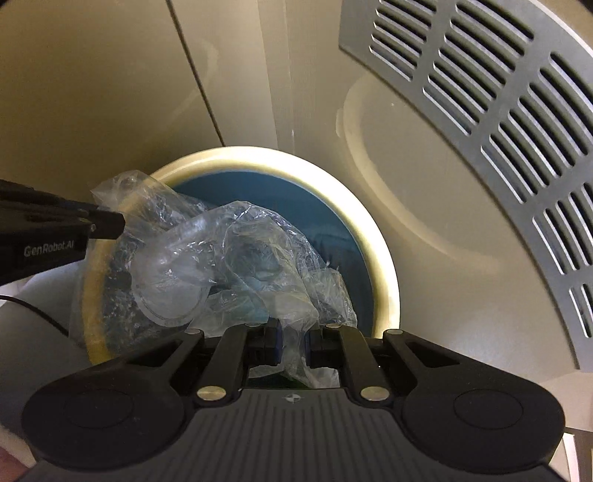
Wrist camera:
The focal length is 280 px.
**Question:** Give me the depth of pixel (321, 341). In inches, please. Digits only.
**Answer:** 3.7

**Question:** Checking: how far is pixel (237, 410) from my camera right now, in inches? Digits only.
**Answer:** 2.0

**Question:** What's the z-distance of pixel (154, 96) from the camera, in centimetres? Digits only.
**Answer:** 20.4

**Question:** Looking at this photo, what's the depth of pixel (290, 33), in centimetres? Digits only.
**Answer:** 14.8

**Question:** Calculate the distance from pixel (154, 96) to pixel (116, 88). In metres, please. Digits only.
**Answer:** 0.040

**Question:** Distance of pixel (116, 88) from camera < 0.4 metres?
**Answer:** Yep

